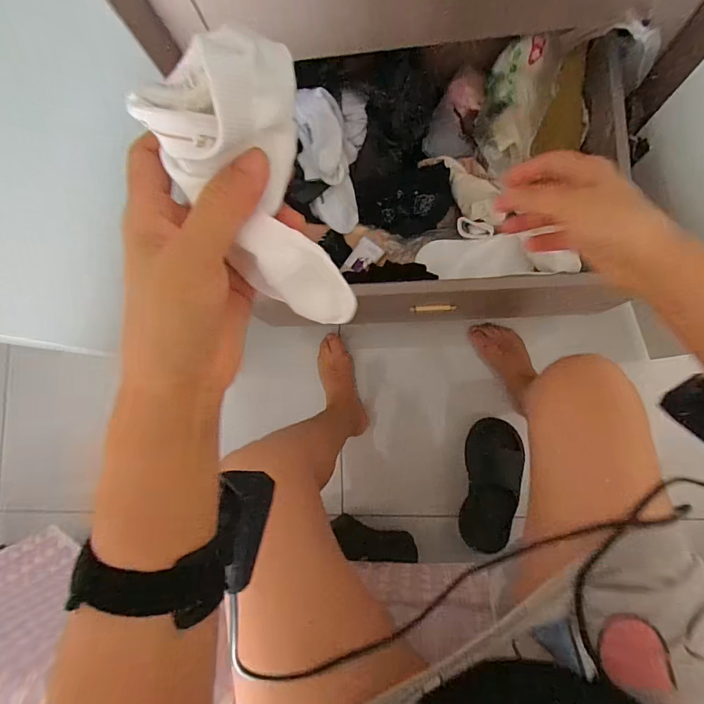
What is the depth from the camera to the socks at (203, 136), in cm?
18.3
